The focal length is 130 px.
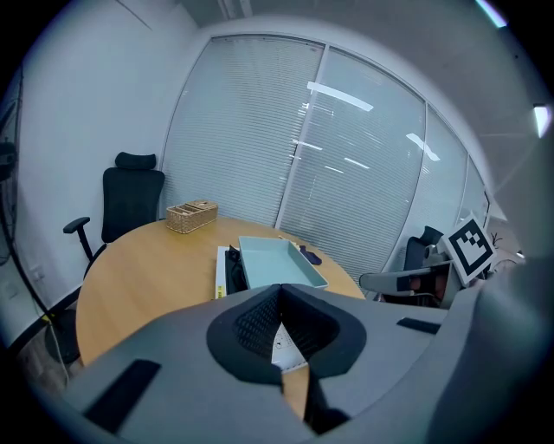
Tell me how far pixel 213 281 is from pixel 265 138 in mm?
824

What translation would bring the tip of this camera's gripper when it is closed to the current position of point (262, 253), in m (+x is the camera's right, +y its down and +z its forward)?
(-0.049, 0.034, 0.239)

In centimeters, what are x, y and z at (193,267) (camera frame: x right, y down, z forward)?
(-25.2, 13.7, 33.9)

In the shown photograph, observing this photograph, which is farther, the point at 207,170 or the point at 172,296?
the point at 207,170

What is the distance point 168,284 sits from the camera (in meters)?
0.253

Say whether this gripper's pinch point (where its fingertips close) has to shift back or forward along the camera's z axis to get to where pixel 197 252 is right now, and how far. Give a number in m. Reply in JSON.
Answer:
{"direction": "forward", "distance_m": 0.301}

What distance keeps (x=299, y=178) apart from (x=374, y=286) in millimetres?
770

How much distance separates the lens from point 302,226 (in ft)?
2.930

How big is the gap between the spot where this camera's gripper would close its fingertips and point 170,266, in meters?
0.383

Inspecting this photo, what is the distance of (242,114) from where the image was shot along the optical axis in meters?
0.703

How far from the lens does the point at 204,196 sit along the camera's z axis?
84.7 cm

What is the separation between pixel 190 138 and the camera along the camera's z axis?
28.96 inches

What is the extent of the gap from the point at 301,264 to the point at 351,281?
0.330 meters

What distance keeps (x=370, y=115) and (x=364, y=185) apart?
53.5 cm

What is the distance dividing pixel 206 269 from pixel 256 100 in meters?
1.001

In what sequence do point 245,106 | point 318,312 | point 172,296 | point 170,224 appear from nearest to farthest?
point 318,312 < point 172,296 < point 170,224 < point 245,106

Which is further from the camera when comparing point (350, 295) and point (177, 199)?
point (177, 199)

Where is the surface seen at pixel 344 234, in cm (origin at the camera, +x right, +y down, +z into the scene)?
(49.3, 9.6, 89.7)

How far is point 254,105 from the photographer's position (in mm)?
685

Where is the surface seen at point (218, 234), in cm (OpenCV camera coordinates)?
(-27.8, 6.2, 58.2)

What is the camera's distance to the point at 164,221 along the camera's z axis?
0.522 meters

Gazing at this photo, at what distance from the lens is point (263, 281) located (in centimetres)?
25.0

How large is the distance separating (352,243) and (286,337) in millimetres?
932

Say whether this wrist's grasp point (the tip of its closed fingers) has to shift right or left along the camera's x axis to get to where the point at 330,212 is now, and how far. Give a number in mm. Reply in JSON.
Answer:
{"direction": "right", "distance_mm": 352}

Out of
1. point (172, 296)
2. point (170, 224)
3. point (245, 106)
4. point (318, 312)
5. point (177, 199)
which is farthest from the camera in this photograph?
point (177, 199)

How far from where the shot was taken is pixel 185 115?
68.3cm

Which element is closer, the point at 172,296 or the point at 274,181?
the point at 172,296
